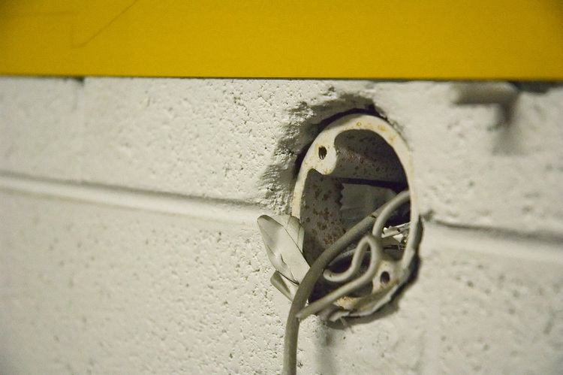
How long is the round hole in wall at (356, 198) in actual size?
0.094 m.

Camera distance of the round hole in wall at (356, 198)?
0.305 m.

